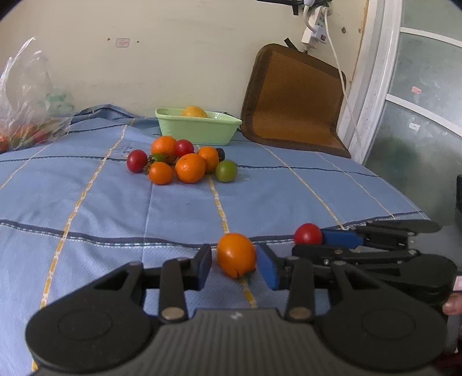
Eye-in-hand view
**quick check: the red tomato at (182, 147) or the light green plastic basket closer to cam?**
The red tomato.

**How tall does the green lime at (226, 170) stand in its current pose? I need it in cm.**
2.5 cm.

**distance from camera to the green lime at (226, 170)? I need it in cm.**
27.2 cm.

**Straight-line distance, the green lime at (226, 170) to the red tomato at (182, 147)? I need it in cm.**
6.6 cm.

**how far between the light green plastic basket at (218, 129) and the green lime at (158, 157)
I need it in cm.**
16.5 cm.

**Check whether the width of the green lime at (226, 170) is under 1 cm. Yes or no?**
No.

